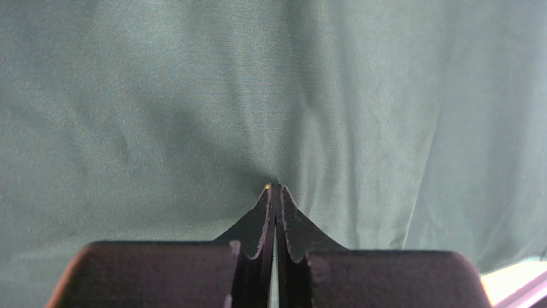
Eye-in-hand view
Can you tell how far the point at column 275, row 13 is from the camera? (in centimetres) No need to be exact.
13 centimetres

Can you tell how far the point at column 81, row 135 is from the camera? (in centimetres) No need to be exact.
11 centimetres

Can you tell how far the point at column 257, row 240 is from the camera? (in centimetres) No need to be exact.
8 centimetres

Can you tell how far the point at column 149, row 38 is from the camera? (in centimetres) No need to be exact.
11 centimetres

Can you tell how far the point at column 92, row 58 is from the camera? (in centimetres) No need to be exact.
11 centimetres

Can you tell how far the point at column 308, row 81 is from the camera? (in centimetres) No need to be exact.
14 centimetres

